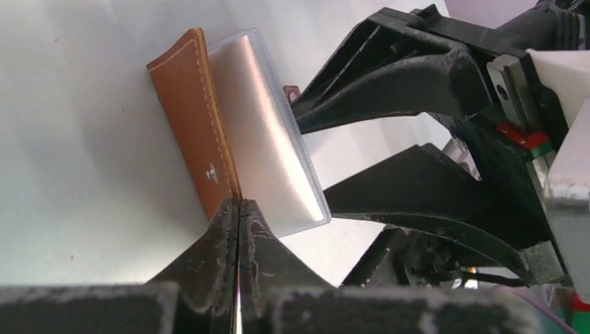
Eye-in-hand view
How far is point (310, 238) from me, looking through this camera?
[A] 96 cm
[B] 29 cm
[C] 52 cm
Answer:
B
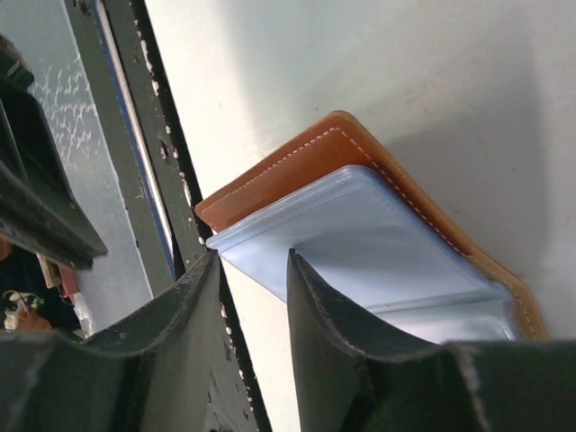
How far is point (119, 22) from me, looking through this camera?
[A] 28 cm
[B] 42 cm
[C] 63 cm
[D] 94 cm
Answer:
A
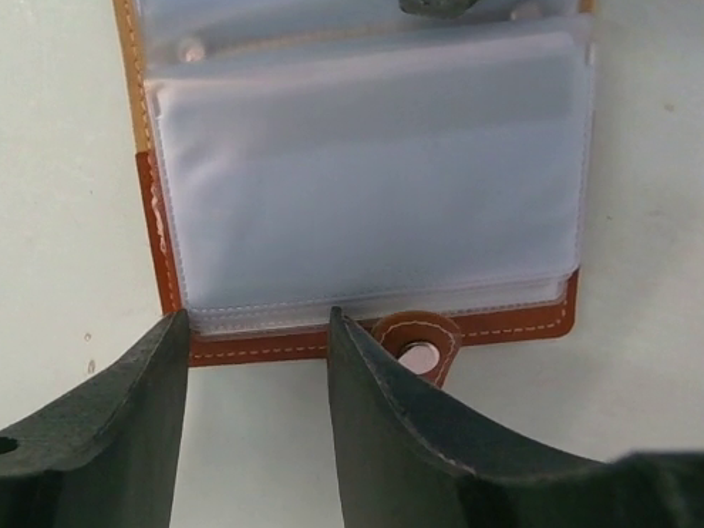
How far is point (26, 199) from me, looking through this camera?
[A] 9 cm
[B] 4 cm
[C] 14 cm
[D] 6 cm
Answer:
C
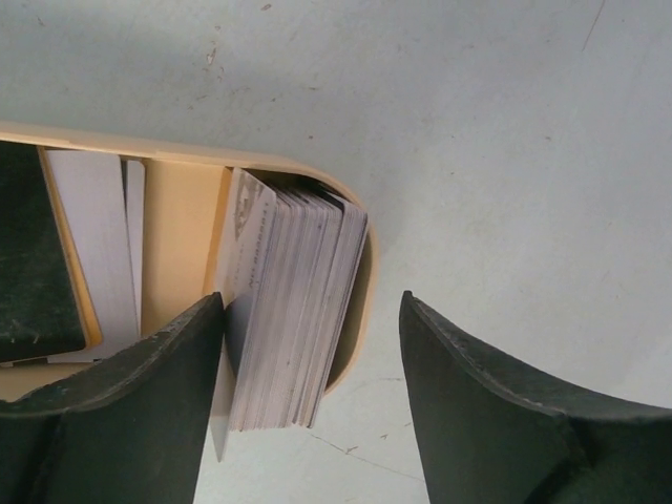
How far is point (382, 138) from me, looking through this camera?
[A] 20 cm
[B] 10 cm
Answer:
A
